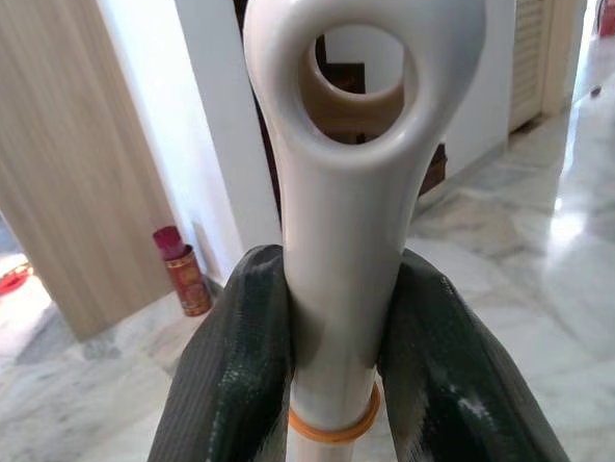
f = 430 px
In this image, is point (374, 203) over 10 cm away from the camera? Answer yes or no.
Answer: no
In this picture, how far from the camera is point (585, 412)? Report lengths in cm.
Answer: 88.5 cm
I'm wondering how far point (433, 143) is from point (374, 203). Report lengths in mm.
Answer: 14 mm
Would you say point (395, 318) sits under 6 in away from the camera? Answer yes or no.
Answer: yes
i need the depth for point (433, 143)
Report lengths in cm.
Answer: 6.5 cm
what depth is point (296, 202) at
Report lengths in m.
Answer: 0.067 m
